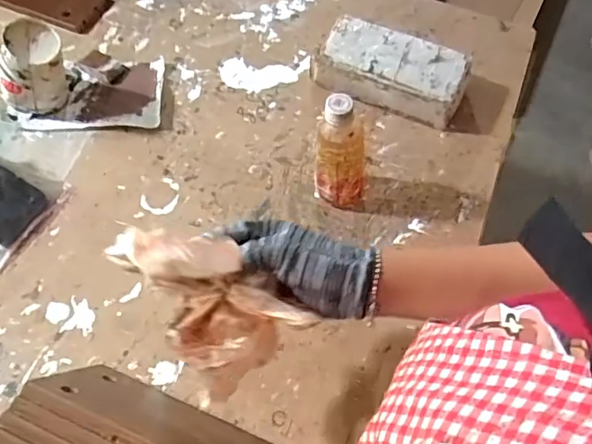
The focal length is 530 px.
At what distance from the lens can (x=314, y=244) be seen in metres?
0.413

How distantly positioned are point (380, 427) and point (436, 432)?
0.048 meters

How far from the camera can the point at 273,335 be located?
41.8cm

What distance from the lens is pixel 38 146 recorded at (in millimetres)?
760

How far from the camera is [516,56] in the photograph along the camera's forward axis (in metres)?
0.823

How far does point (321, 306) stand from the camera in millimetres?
424

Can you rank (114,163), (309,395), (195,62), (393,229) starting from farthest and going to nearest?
(195,62) → (114,163) → (393,229) → (309,395)

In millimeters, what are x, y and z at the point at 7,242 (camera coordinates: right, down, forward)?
(-352, 24, 684)

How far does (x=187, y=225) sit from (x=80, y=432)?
285 millimetres

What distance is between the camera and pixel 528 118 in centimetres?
198.5

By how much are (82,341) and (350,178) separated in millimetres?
360

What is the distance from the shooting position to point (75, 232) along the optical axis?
0.694m

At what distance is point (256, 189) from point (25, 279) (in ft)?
0.974

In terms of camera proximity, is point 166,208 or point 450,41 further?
point 450,41

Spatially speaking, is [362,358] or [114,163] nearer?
[362,358]

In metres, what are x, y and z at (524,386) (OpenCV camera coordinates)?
(0.097, 0.069, 0.218)

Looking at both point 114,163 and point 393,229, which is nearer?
point 393,229

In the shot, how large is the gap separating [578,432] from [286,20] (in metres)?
0.805

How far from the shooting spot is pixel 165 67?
2.663 feet

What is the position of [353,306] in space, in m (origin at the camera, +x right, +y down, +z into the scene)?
(0.047, 0.066, 0.421)

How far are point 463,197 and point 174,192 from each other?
389mm

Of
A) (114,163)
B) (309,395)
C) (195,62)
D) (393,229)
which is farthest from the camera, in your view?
(195,62)

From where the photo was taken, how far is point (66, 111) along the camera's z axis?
79.0cm
